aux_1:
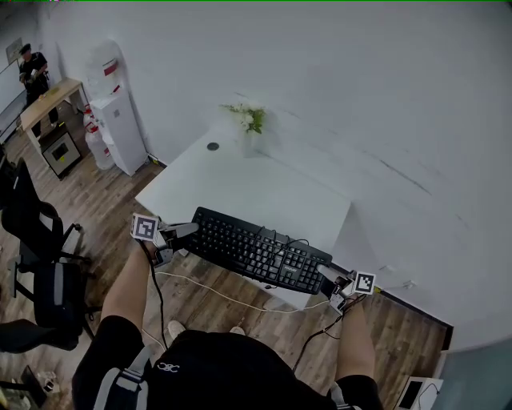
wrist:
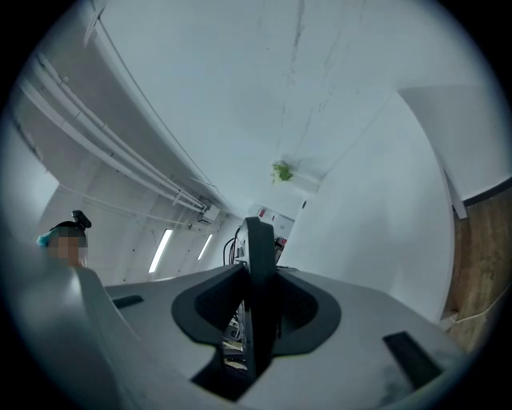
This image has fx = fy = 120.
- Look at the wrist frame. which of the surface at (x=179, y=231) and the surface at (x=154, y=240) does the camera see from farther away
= surface at (x=179, y=231)
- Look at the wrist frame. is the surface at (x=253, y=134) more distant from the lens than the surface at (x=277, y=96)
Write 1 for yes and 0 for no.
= 1
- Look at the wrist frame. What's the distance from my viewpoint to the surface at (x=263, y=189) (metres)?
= 1.40
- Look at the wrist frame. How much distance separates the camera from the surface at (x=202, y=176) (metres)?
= 2.12
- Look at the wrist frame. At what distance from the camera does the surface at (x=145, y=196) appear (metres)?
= 2.40
